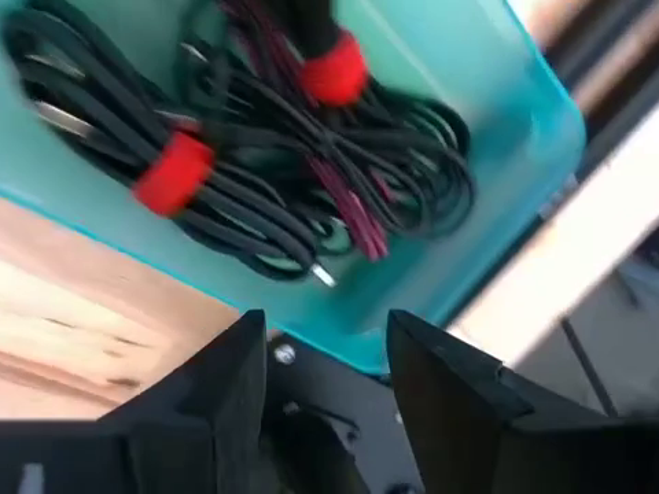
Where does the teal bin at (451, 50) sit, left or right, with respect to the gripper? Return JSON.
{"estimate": "right"}
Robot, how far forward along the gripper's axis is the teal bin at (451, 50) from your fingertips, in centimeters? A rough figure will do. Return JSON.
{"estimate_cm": 13}
